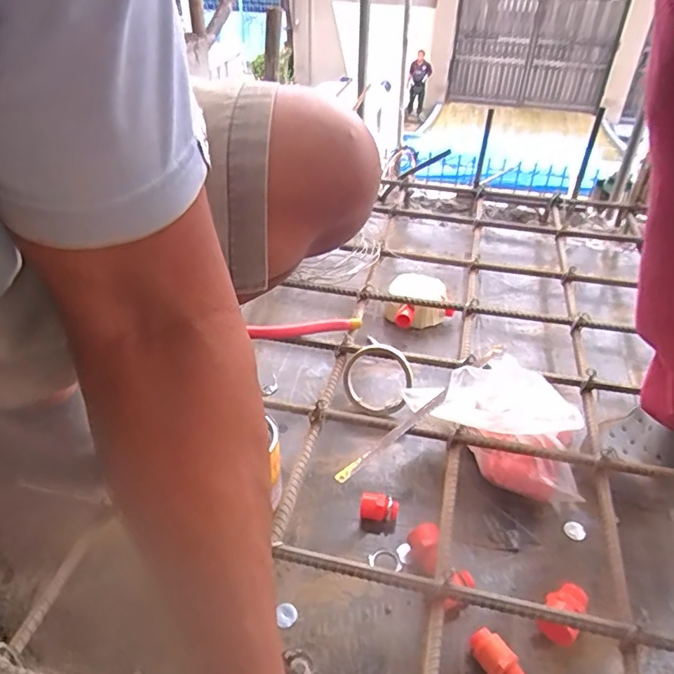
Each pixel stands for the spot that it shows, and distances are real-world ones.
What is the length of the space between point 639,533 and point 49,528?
2.080 ft

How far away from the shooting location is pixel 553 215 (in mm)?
1138

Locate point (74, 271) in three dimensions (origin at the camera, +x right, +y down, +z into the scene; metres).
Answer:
(-0.115, -0.029, 0.239)

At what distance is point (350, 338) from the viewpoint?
0.730 metres

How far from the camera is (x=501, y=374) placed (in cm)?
59.0

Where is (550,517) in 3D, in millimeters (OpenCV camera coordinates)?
(238, 201, 608)

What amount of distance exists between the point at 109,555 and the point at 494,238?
3.078 feet

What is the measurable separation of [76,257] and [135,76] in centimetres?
7.9

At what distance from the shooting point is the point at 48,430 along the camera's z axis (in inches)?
24.15

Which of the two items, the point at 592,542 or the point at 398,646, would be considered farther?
the point at 592,542

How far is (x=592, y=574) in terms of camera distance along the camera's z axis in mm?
555

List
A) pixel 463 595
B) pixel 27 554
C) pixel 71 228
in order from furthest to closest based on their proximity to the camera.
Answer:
pixel 27 554 > pixel 463 595 > pixel 71 228

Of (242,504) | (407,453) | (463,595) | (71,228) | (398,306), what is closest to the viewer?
(71,228)

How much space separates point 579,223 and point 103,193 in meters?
1.182

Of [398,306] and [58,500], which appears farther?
[398,306]

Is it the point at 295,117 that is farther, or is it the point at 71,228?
the point at 295,117

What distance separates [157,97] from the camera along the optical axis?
217 millimetres

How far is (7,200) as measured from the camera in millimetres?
216

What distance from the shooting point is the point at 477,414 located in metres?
0.627

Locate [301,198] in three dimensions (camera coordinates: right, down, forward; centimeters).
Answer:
(-2.6, -10.1, 39.9)

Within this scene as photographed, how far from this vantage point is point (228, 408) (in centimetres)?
27.4

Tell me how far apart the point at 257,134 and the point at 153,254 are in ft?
0.529

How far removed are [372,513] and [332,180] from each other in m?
0.357
